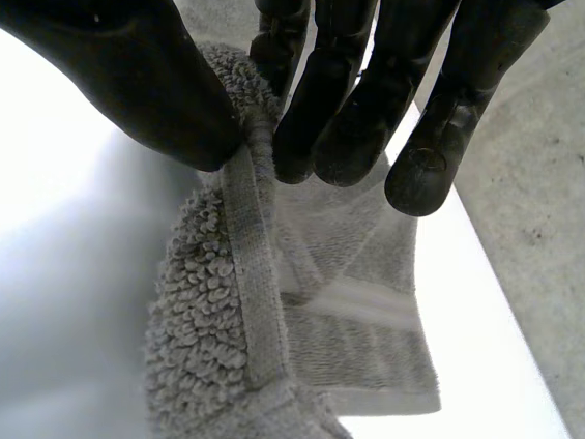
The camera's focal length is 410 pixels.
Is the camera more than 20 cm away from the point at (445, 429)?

yes

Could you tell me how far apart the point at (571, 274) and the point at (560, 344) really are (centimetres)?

about 9.7 cm

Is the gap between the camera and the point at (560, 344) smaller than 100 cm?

yes

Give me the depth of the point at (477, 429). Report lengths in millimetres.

about 393 mm

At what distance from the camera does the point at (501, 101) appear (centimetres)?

about 61.3 cm

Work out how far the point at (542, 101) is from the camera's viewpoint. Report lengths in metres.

about 0.577 m

